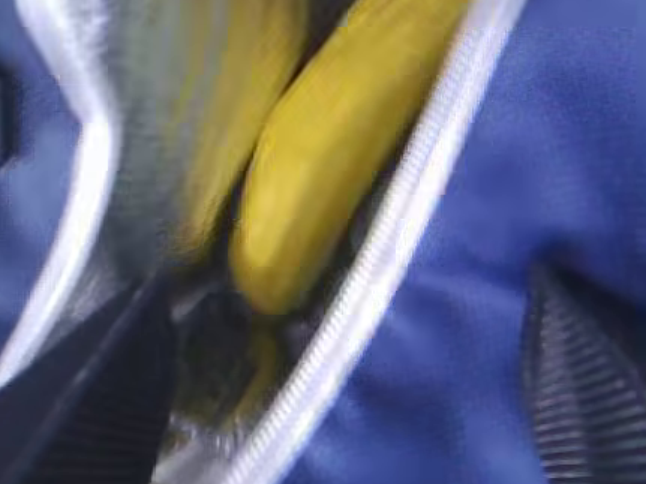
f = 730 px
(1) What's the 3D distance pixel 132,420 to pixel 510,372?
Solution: 58mm.
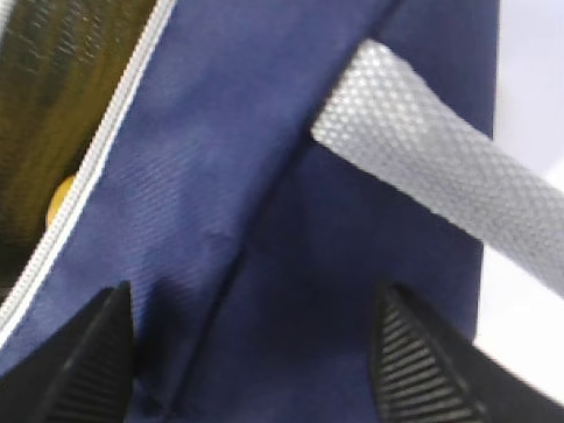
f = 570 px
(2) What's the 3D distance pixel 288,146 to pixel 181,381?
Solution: 52mm.
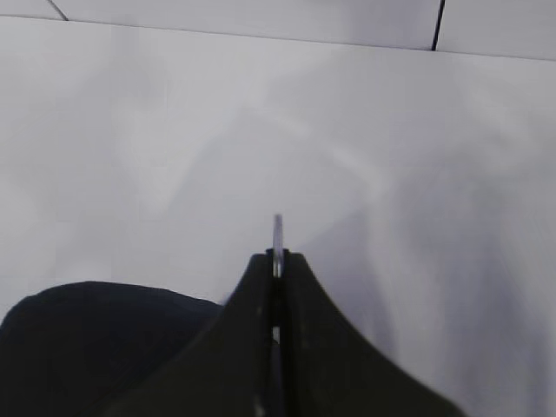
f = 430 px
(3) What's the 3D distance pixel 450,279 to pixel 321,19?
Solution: 233mm.
